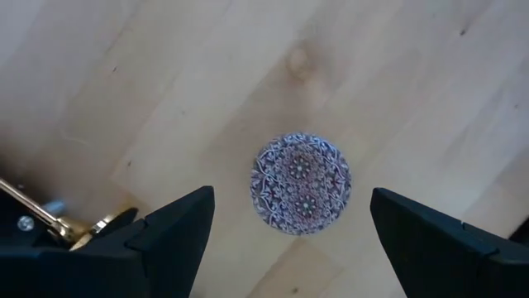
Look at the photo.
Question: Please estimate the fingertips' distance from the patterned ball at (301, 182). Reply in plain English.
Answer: About 5.4 centimetres straight-line.

